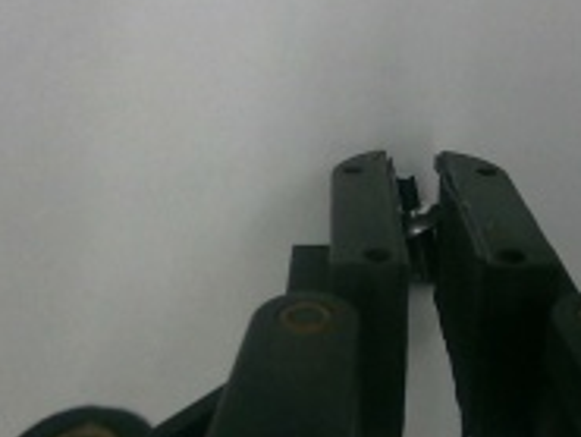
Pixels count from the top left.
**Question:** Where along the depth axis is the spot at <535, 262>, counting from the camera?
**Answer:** 7.2 centimetres

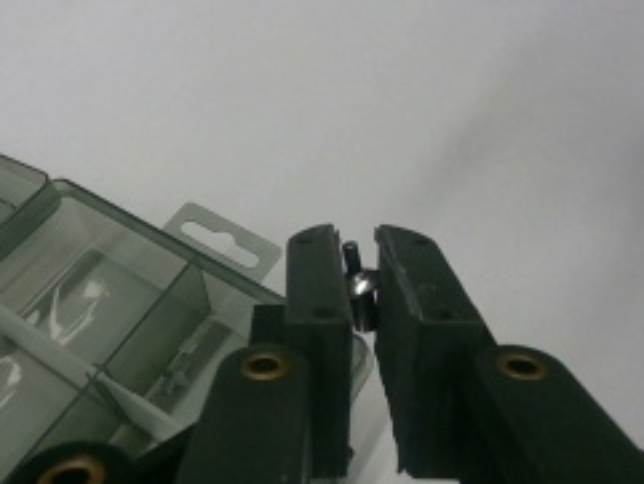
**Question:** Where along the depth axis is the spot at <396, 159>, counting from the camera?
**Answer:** 27.5 centimetres

